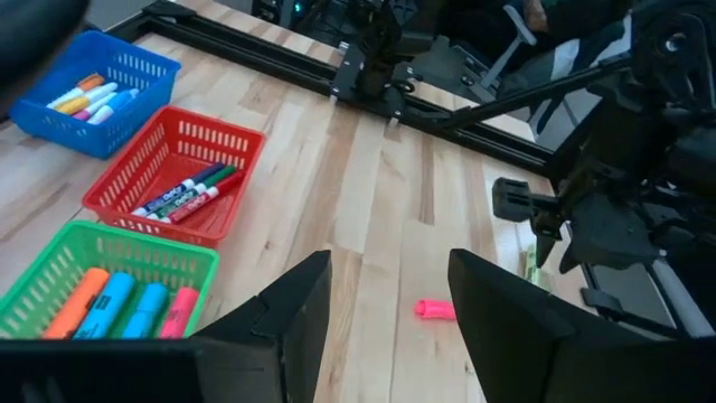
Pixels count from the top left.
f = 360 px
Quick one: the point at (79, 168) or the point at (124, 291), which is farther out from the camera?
the point at (79, 168)
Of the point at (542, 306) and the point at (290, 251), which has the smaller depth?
the point at (542, 306)
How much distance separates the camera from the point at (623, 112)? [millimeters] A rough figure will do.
roughly 291 millimetres
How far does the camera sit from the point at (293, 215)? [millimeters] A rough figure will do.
roughly 415 millimetres
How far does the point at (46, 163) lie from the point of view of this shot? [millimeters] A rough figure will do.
roughly 356 millimetres
